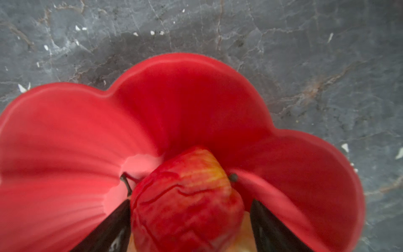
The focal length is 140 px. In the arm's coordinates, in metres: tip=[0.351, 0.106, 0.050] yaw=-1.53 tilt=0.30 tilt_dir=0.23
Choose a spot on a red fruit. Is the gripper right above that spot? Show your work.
Red fruit: at (185, 196)
Going straight down, the gripper lands at: (191, 206)
Error right in the image ≈ -0.001 m
Error up in the image ≈ 0.022 m
Image right, in the arm's axes = (cos(yaw), sin(yaw)) = (cos(-1.53), sin(-1.53)) = (0.041, -0.999)
Image up, in the arm's axes = (-sin(yaw), cos(yaw)) = (0.999, 0.041)
Move = error right · image right + error up · image up = -0.001 · (0.041, -0.999) + 0.022 · (0.999, 0.041) = (0.022, 0.002) m
Goal = tip + move = (0.351, 0.106) + (0.022, 0.002) = (0.373, 0.108) m
Length of the move = √(0.022² + 0.002²) = 0.022 m
Lined up (within 0.02 m)? 0.022 ≥ 0.02, so no
